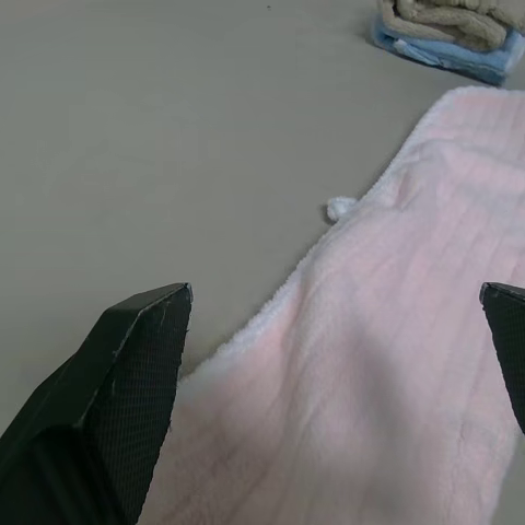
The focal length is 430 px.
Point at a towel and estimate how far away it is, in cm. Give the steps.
Position in the image: (490, 66)
Opposite edges: (375, 44), (519, 59)
Size in the image = √((519 − 375)² + (59 − 44)²) = 145 px
True size ≈ 15.3 cm
Distance from the camera = focal length × true size ÷ size in the image = 430 × 15.3 ÷ 145 = 45.4 cm
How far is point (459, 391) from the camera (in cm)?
16.8
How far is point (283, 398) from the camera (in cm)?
15.7
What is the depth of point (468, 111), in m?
0.361
